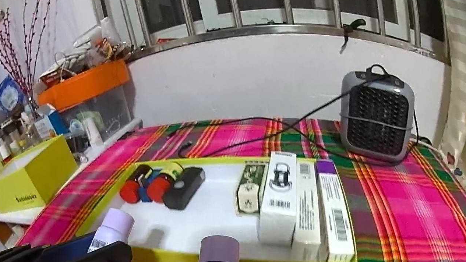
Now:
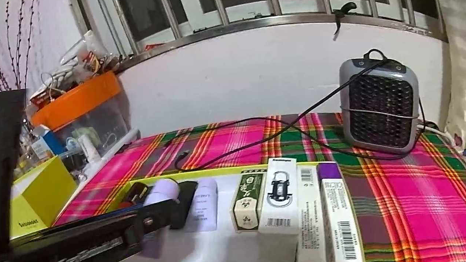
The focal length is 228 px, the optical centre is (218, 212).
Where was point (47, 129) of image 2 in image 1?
[53, 109]
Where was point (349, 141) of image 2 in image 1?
[345, 145]
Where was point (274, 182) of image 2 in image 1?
[276, 171]
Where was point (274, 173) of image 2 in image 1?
[275, 164]
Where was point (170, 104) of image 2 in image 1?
[175, 98]
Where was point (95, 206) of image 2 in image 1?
[96, 186]
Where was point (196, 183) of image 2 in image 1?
[200, 169]
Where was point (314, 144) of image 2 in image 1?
[312, 146]
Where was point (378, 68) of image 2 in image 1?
[379, 81]
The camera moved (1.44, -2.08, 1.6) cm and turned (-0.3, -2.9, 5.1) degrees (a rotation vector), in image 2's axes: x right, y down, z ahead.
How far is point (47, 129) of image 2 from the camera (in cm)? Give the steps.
In image 1: (53, 109)
Lens distortion: too large to triangulate
Depth ≈ 49.0 cm
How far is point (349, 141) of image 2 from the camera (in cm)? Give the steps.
In image 1: (345, 145)
Lens distortion: too large to triangulate
Depth ≈ 28.4 cm
